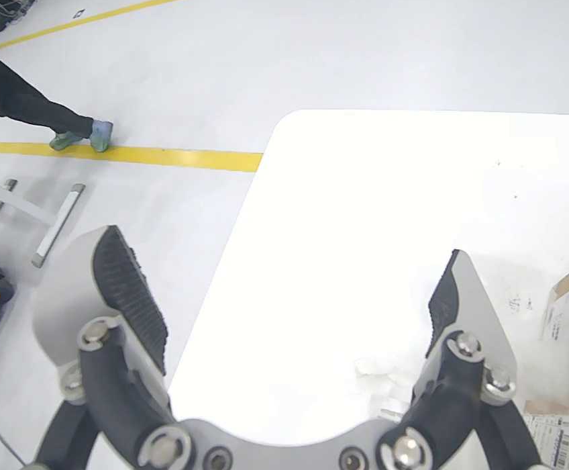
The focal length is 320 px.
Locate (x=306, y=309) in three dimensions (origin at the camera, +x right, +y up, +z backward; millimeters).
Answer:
(30, -99, -428)

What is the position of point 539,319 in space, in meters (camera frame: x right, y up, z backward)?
(0.281, -0.093, -0.337)

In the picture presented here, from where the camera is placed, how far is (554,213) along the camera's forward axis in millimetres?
375

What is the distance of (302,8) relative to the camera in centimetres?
175.0

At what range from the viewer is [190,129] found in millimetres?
1622

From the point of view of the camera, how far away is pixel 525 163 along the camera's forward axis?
16.17 inches

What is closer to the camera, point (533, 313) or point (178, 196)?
point (533, 313)

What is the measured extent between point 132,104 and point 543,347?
2.153m

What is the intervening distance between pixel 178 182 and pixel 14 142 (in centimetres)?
164.0

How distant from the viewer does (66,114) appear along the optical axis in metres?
1.614

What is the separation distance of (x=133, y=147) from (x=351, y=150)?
1547 millimetres

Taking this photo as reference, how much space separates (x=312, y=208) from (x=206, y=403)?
31.0cm

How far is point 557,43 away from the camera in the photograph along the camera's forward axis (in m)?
1.163

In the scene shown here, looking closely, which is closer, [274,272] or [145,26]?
[274,272]

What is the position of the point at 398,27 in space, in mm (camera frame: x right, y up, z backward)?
(532, 970, -1462)

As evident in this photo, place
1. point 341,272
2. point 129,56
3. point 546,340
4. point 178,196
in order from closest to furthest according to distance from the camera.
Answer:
point 546,340 → point 341,272 → point 178,196 → point 129,56

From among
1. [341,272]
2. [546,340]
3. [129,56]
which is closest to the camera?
[546,340]

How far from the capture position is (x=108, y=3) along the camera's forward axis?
2693mm

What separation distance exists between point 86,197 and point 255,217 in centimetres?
152.7

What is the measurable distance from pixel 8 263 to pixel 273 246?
6.088 feet

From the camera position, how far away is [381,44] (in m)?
1.448

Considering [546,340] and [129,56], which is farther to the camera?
[129,56]

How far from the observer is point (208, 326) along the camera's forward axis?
46.7 centimetres
